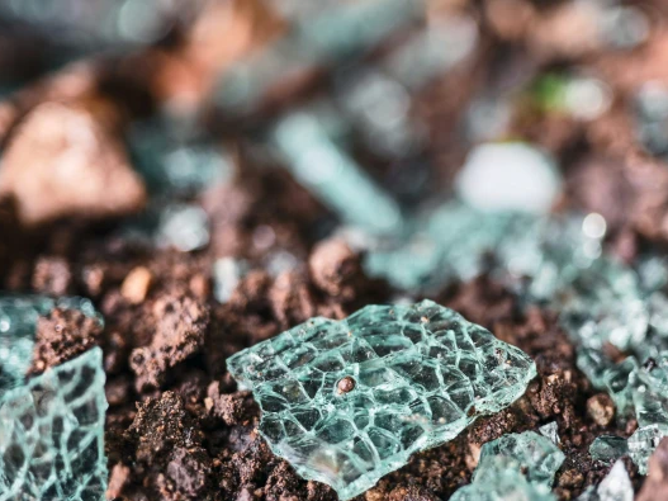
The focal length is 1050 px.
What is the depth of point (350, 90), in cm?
32.0
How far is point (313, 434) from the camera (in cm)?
18.6
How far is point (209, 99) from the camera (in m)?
0.309
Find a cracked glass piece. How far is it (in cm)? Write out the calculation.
Position in the image: (377, 390)
Endpoints: (263, 410), (531, 362)
Span in pixels = √((531 - 263)² + (410 - 362)²) = 272 px
Real span ≈ 4.9 cm
Depth = focal length × real span / span in pixels = 1050 × 4.9 / 272 = 18.9 cm
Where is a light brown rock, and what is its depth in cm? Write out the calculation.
Position in the image: (69, 166)
Endpoints: (3, 155), (140, 178)
Span in pixels = √((140 - 3)² + (178 - 155)²) = 139 px
Real span ≈ 3.3 cm
Depth = focal length × real span / span in pixels = 1050 × 3.3 / 139 = 24.9 cm
